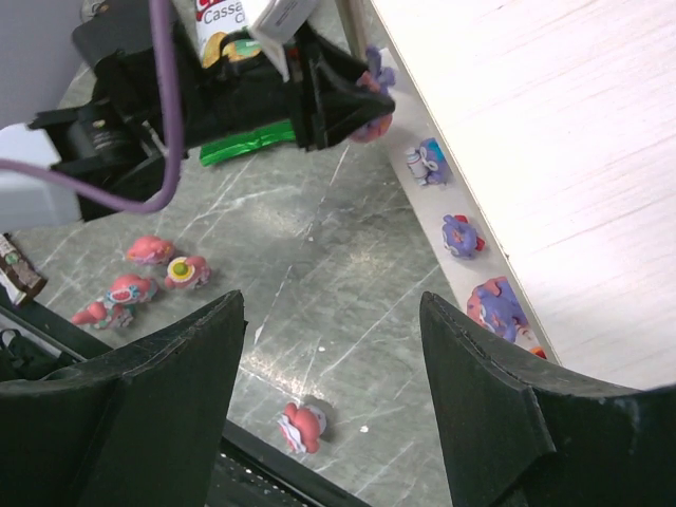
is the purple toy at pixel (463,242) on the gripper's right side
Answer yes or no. yes
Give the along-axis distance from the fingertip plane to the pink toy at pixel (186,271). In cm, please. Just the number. 23.2
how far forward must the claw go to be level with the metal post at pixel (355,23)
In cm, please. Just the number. 36.3
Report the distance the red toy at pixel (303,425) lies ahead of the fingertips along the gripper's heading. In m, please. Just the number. 0.063
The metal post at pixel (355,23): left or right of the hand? right
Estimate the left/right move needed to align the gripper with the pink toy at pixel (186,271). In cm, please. 19.8 to the left
